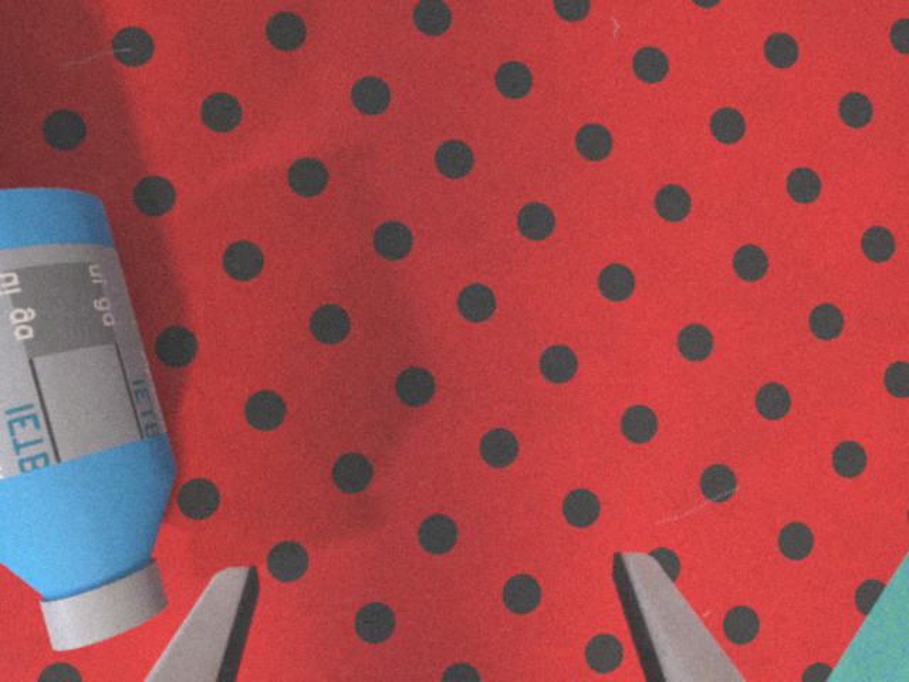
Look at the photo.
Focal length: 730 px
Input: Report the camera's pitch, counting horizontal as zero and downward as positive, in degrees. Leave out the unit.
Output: 83
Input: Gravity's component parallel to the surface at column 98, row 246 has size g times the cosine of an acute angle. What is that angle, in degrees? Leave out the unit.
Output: 15
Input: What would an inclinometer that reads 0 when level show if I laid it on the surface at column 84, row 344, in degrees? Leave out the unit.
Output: 46
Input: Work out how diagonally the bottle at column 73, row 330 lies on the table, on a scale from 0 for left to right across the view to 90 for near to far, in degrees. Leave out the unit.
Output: 74
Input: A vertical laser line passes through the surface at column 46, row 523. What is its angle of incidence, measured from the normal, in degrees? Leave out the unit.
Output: 29
